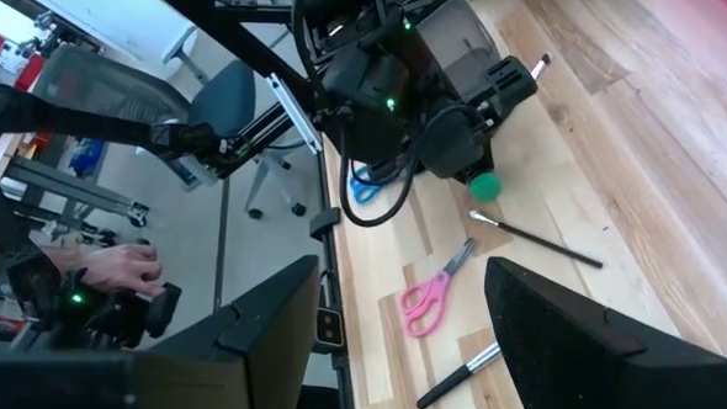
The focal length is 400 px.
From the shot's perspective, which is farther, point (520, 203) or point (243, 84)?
point (243, 84)

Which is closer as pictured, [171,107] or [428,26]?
[428,26]

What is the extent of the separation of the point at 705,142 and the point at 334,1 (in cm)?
33.3

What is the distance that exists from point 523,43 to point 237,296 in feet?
6.495

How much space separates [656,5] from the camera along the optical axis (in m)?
0.414

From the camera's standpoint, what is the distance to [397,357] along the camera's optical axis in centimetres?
44.2

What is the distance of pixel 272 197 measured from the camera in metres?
2.280

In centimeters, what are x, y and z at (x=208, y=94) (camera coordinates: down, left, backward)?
(-55.6, 78.0, -202.4)

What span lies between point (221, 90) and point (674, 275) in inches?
77.25

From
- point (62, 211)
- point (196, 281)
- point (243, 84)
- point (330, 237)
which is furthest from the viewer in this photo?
point (62, 211)

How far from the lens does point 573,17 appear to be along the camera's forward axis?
0.473 metres

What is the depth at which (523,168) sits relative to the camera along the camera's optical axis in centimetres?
43.8

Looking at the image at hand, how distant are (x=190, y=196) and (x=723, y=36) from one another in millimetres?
3106

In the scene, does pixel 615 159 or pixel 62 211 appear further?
pixel 62 211

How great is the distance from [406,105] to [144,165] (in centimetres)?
411.8

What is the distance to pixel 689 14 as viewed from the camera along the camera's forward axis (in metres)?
0.390

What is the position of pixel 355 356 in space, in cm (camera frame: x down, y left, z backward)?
(18.2, 1.0, -47.8)

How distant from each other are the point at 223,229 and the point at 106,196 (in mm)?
1297

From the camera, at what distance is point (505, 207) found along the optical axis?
432 millimetres

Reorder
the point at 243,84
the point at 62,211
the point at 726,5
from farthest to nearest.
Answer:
the point at 62,211, the point at 243,84, the point at 726,5

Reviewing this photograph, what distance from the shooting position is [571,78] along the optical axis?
444mm

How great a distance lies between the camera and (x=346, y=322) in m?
0.506

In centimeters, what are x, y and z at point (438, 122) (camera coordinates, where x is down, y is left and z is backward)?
(-6.8, -6.2, -33.5)
